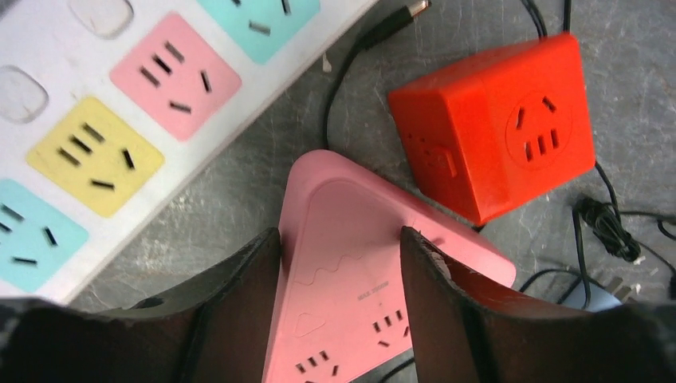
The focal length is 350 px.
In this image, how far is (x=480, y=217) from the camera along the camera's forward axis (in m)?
0.14

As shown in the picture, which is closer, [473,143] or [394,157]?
[473,143]

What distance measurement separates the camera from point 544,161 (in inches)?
5.44

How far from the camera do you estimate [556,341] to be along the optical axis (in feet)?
0.15

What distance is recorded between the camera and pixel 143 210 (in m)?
0.14

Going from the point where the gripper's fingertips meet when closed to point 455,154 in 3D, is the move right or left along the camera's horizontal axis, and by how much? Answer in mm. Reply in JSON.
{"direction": "right", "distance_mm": 45}

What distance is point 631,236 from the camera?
222mm

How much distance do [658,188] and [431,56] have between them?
0.20 metres

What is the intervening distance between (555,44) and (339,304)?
135 mm

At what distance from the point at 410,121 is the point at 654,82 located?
0.582 feet

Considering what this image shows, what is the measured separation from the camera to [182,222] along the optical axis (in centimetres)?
16.8

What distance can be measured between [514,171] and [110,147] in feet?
0.51

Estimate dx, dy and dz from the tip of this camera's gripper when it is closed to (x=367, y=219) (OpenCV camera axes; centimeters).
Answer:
(1.2, -0.8, -1.1)

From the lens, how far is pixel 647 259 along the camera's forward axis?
254mm

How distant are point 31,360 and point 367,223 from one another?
0.11 meters

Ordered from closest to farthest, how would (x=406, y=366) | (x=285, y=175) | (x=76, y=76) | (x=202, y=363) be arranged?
(x=202, y=363) → (x=76, y=76) → (x=285, y=175) → (x=406, y=366)

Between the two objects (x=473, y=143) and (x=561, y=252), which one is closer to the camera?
(x=473, y=143)

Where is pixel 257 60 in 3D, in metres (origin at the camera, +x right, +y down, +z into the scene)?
(-0.033, -0.050, 0.130)

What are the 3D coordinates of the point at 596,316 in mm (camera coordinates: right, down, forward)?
(29, 14, 39)

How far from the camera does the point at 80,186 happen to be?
0.417 ft

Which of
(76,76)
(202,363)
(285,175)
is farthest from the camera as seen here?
(285,175)

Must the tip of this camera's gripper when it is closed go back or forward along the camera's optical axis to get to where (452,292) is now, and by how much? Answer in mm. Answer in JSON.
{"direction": "back", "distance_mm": 68}

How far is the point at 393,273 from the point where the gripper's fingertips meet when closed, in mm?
31

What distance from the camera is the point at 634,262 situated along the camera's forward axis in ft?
0.83

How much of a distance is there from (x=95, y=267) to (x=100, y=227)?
1.7 cm

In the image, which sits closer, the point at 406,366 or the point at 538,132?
the point at 538,132

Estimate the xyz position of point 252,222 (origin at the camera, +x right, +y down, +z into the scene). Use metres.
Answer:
(-0.047, 0.015, 0.176)
